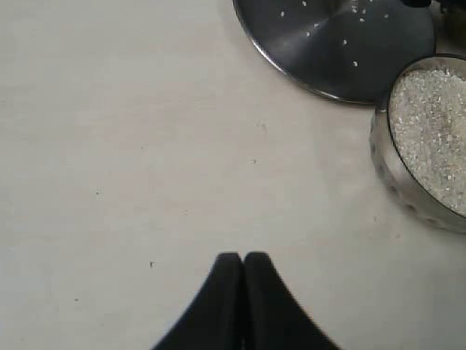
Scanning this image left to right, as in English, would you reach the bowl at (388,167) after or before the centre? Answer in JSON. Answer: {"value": "after"}
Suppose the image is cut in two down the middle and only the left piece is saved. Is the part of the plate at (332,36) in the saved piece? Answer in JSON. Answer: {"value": "no"}
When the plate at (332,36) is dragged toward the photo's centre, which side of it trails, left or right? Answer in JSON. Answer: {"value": "right"}
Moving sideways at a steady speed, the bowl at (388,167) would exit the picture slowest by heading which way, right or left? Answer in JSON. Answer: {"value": "left"}
